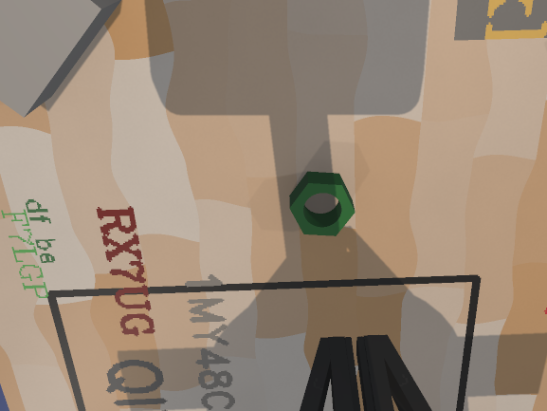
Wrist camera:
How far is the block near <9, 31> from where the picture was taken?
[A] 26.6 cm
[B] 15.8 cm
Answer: B
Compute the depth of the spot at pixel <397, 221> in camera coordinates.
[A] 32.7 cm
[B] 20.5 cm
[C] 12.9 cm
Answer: B
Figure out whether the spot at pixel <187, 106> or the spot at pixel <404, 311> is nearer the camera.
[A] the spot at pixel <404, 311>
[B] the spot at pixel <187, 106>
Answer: B
